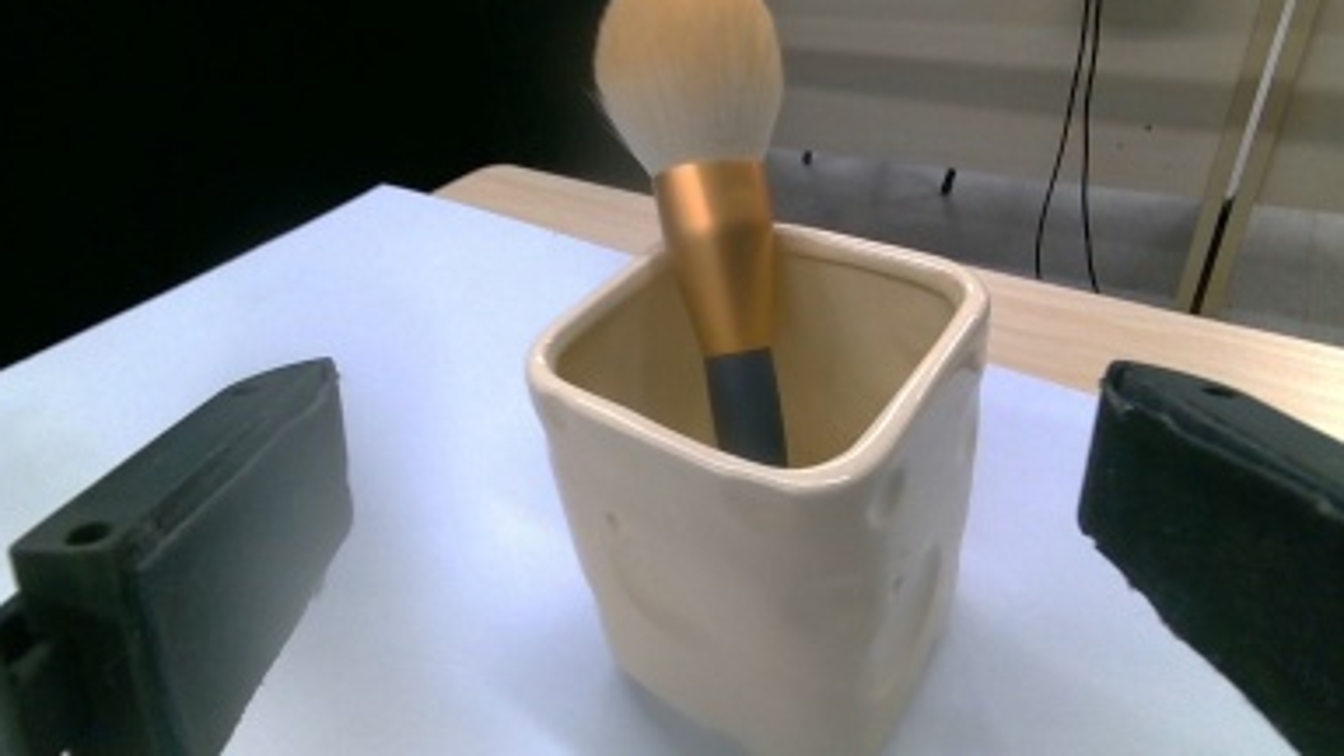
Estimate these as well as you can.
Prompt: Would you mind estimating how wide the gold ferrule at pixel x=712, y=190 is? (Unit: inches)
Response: 1 inch.

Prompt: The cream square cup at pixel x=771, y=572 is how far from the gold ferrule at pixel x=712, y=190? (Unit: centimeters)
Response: 9 centimeters.

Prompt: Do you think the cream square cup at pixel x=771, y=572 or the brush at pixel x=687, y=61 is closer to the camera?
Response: The cream square cup.

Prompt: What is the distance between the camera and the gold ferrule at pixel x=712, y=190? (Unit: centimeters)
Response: 18 centimeters.

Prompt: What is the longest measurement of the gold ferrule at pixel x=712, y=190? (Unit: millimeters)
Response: 45 millimeters.

